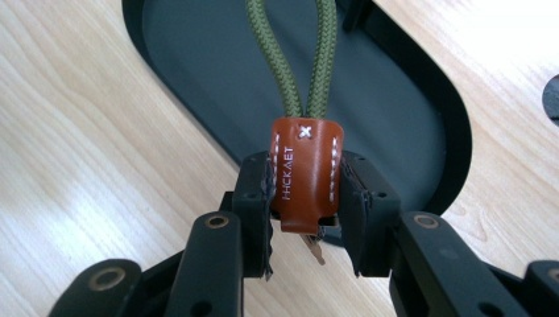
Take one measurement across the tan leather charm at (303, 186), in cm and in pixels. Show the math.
True size ≈ 3.7 cm
Endpoints: (300, 232), (308, 119)
Size in pixels = √((308 − 300)² + (232 − 119)²) = 113 px
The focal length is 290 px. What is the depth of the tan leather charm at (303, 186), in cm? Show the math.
Depth = focal length × true size ÷ size in pixels = 290 × 3.7 ÷ 113 = 9.5 cm
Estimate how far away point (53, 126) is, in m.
0.233
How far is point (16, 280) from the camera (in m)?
0.223
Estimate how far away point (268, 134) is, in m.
0.231
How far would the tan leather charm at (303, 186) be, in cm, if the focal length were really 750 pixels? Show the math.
Depth = focal length × true size ÷ size in pixels = 750 × 3.7 ÷ 113 = 24.6 cm
